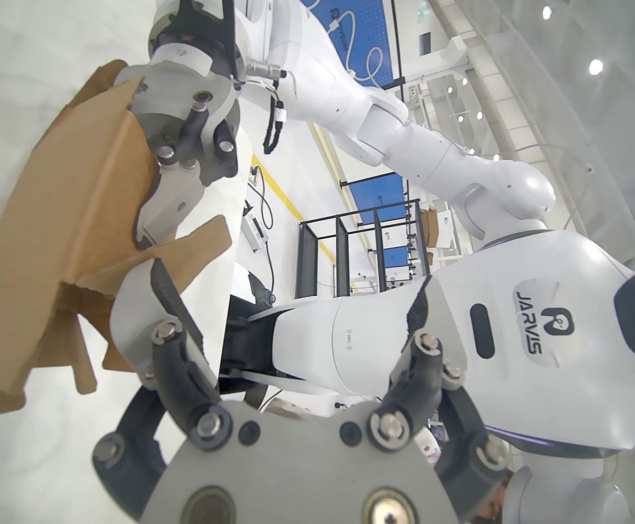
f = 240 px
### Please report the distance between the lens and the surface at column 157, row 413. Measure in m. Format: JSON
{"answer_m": 0.078}

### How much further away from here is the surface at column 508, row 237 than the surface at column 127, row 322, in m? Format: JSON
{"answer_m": 0.268}

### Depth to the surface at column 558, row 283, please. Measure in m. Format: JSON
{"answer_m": 0.259}

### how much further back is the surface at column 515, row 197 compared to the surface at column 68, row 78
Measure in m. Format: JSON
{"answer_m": 0.128}

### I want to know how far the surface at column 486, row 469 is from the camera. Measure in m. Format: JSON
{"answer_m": 0.054}

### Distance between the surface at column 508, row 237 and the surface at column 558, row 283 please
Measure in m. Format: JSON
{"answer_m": 0.109}

